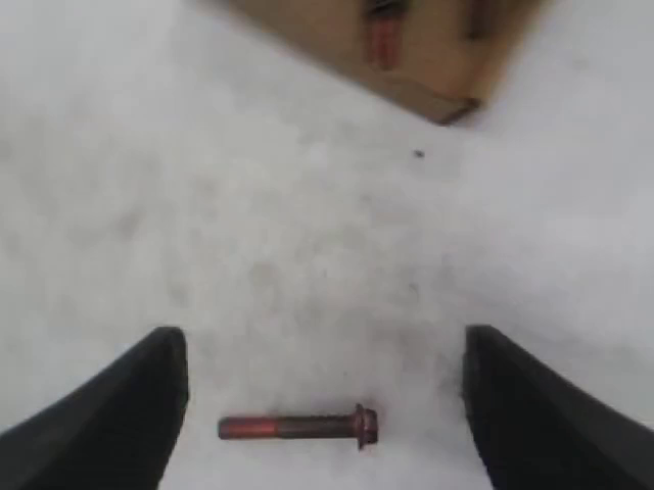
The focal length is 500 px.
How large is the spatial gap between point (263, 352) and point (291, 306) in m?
0.03

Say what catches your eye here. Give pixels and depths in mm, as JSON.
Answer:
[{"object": "bolt", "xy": [297, 425], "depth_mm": 243}]

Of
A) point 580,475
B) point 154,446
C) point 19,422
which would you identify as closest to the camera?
point 580,475

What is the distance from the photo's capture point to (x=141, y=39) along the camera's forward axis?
0.25m

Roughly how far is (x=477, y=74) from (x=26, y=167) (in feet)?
0.71

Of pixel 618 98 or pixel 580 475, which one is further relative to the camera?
pixel 618 98

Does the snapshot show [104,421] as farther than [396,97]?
No

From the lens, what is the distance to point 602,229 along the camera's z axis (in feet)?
0.87

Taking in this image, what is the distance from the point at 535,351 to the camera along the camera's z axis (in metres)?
0.26

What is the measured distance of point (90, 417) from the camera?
3.07 inches

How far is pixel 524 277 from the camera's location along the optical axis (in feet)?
0.85

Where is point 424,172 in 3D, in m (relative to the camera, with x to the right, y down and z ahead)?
(0.050, -0.027, 0.259)

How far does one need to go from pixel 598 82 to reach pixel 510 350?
0.22 meters

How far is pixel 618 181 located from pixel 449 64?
0.11 meters

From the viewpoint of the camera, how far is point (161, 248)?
0.810 ft

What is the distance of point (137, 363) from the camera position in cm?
9.5

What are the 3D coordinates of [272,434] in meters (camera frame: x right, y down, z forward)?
(-0.026, 0.101, 0.242)

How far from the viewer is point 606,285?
264 mm
